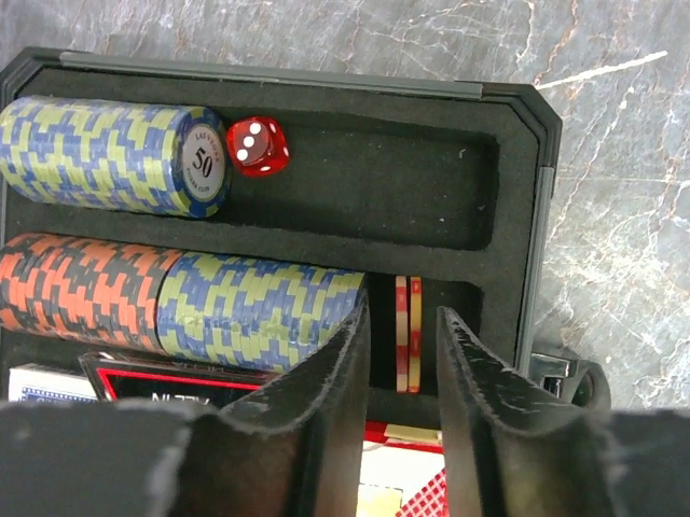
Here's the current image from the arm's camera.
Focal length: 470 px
- What left-right shift would put the TCP in line with the poker chip at (x=105, y=155)?
- Left by 9.9 centimetres
- What left-right shift would put the TCP in line with the red die?
- Left by 5.3 centimetres
- What's the forward offset of the poker chip at (x=105, y=155) from the fingertips along the tool axis?
- 4.5 centimetres
- How far in front of the tool tip does the red die sit along the gripper's pointing direction, ignoring sideways offset?
- 6.1 centimetres
